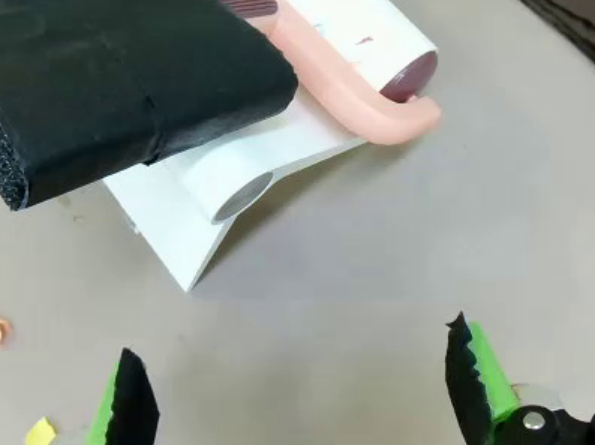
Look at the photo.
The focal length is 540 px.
Please identify which of pixel (x=296, y=186) and the white stand near (x=222, y=176) is nearest the camera. Answer: the white stand near (x=222, y=176)
If I'm looking through this camera, how far away is pixel (x=293, y=138), in inches? Answer: 6.6 inches
In this image, is pixel (x=579, y=161) over 23 inches away from the camera? (yes/no) Answer: no
From the viewpoint of this shot, is pixel (x=170, y=297) under 20 inches away? (yes/no) Answer: yes
Can you tell if pixel (x=6, y=30) is more than 5.2 inches away from the camera? (yes/no) Answer: no
